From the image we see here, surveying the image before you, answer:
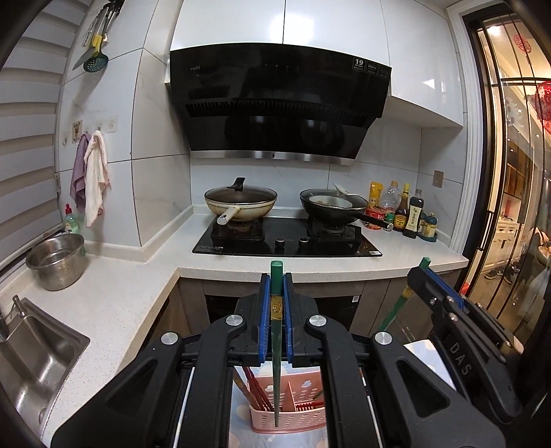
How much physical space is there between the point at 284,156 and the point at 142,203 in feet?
2.384

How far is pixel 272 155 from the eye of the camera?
3.472 feet

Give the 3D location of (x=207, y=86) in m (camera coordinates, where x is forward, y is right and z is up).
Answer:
(0.672, -0.269, 0.535)

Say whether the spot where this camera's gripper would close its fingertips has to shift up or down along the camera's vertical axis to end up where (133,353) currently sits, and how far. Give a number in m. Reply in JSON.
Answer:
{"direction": "down", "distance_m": 0.252}

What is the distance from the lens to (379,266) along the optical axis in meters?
0.714

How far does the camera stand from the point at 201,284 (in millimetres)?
686

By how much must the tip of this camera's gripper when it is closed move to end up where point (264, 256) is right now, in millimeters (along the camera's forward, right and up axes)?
(635, -42, -83)

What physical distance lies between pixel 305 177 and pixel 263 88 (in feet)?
1.882

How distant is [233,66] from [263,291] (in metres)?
0.828

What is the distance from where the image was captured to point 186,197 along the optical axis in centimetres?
109.8

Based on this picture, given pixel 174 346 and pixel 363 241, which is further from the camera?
pixel 363 241

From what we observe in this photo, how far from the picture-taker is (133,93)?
1.514 ft

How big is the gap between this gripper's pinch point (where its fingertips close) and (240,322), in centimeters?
5.5

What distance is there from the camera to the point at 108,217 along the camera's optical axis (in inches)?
23.15

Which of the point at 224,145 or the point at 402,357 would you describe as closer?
the point at 402,357

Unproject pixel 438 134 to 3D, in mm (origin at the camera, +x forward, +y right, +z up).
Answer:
(923, 989, 545)

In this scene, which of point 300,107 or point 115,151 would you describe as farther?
point 300,107

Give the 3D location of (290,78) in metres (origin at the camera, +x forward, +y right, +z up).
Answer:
(0.667, 0.057, 0.550)

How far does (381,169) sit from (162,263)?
125.6cm

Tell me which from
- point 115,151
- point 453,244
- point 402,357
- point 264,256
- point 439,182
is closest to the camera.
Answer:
point 402,357

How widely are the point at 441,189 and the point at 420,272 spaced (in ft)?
3.965

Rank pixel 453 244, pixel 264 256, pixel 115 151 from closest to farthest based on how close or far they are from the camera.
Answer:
pixel 115 151
pixel 264 256
pixel 453 244

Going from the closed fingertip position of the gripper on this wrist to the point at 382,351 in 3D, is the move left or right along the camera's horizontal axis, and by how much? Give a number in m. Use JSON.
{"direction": "right", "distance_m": 0.035}

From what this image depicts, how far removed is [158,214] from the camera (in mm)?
768

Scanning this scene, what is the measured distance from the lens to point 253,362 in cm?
6.6

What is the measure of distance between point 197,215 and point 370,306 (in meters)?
1.006

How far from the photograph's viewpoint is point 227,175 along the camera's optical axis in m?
1.140
